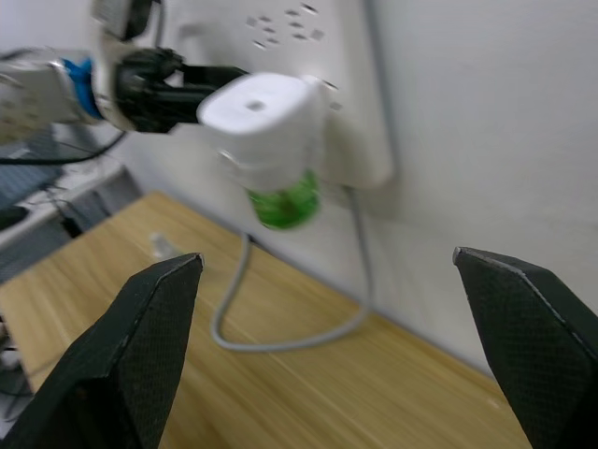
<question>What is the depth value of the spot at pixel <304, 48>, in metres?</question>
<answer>0.206 m</answer>
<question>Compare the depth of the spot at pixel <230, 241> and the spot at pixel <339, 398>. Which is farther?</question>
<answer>the spot at pixel <230, 241></answer>
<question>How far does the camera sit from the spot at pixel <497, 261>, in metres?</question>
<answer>0.086 m</answer>
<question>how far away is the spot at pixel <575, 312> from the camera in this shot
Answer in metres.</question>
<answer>0.066 m</answer>
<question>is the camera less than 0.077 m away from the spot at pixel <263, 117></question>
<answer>no</answer>
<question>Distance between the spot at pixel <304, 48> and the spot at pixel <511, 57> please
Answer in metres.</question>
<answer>0.106 m</answer>
